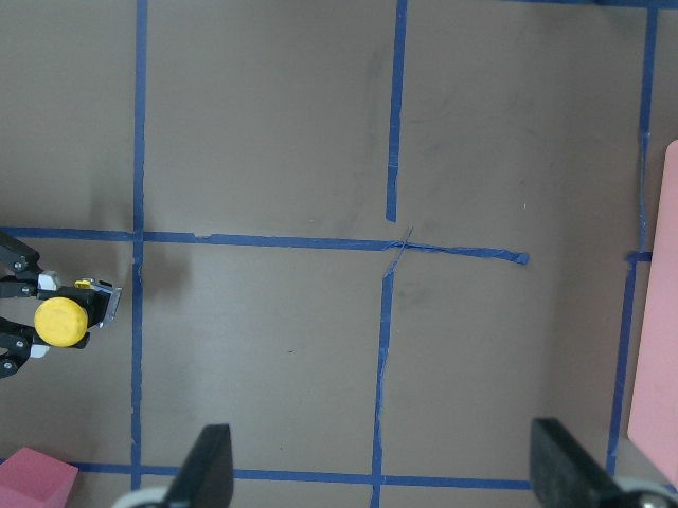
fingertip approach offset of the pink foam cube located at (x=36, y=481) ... 275 millimeters.
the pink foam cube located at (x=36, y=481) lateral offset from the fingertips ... Left 299 millimeters.
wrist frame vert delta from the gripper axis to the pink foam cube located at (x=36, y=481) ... Down 183 millimeters.
